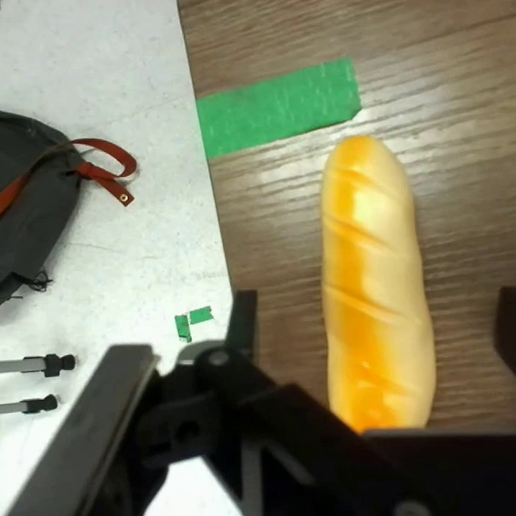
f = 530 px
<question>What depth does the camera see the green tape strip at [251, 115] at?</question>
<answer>196 mm</answer>
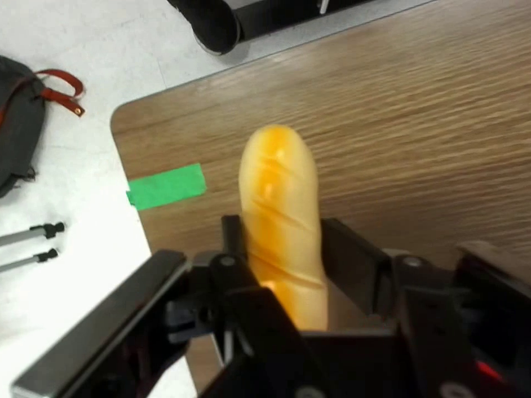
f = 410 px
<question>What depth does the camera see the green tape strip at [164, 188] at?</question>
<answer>310 mm</answer>
